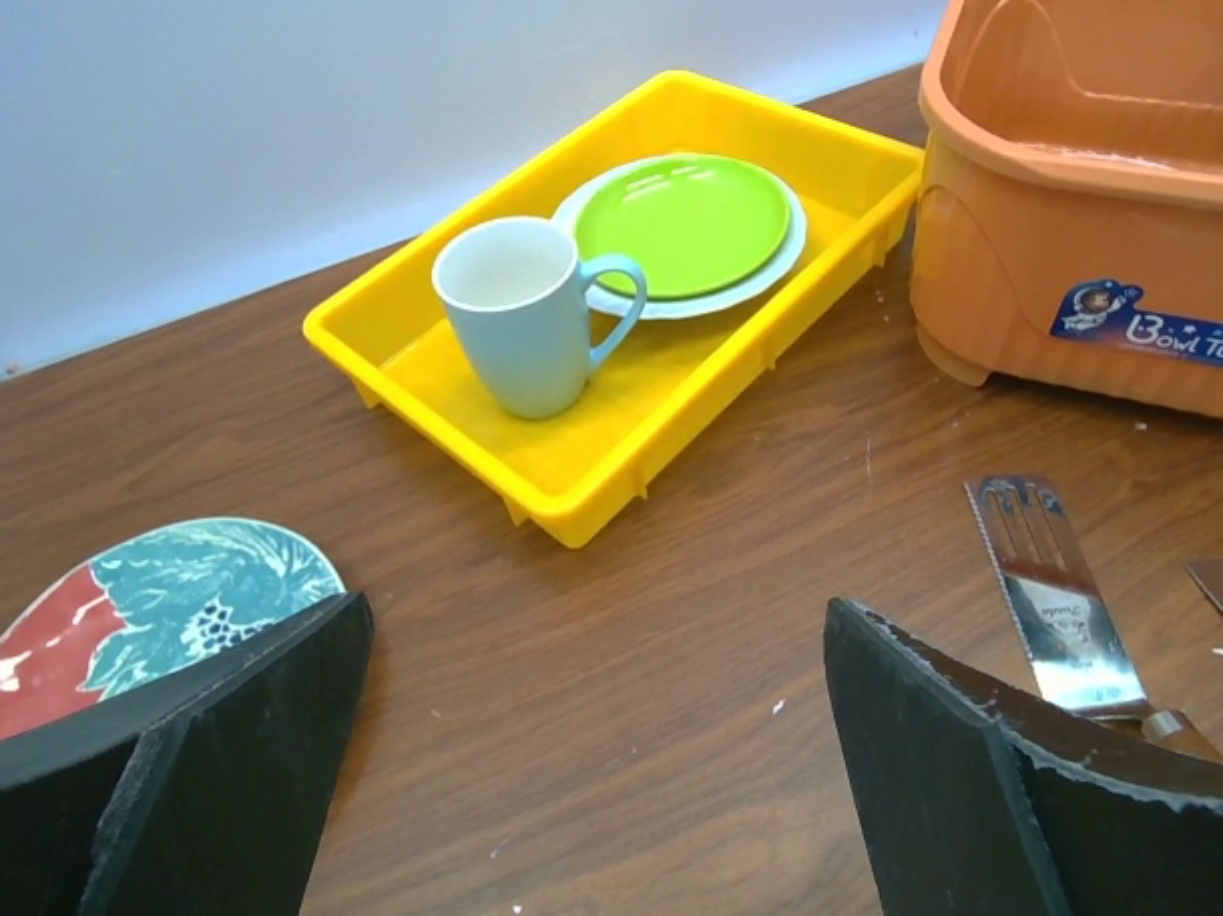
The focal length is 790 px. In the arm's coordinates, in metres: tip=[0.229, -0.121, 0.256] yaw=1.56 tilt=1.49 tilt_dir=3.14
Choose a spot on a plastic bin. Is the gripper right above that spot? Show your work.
Plastic bin: at (1091, 240)
Going straight down, the gripper lands at: (689, 874)
Offset right in the picture ≈ 0.209 m
Offset up in the picture ≈ 0.236 m
Picture right, in the arm's axes = (cos(yaw), sin(yaw)) = (cos(1.56), sin(1.56)) = (0.011, 1.000)
Picture up, in the arm's axes = (-sin(yaw), cos(yaw)) = (-1.000, 0.011)
Move = offset right * picture right + offset up * picture up = 0.209 * (0.011, 1.000) + 0.236 * (-1.000, 0.011) = (-0.234, 0.212) m
Target = tip + move = (0.229, -0.121) + (-0.234, 0.212) = (-0.005, 0.091) m
Length of the move = sqrt((-0.234)^2 + 0.212^2) = 0.316 m
Lined up (within 0.02 m)? 0.316 >= 0.02, so no
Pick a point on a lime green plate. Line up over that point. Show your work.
Lime green plate: at (701, 219)
Going straight down, the gripper lands at: (689, 874)
Offset right in the picture ≈ 0.033 m
Offset up in the picture ≈ 0.402 m
Picture right, in the arm's axes = (cos(yaw), sin(yaw)) = (cos(1.56), sin(1.56)) = (0.011, 1.000)
Picture up, in the arm's axes = (-sin(yaw), cos(yaw)) = (-1.000, 0.011)
Move = offset right * picture right + offset up * picture up = 0.033 * (0.011, 1.000) + 0.402 * (-1.000, 0.011) = (-0.402, 0.037) m
Target = tip + move = (0.229, -0.121) + (-0.402, 0.037) = (-0.173, -0.084) m
Length of the move = sqrt((-0.402)^2 + 0.037^2) = 0.404 m
Lined up already (within 0.02 m)? 0.404 >= 0.02, so no
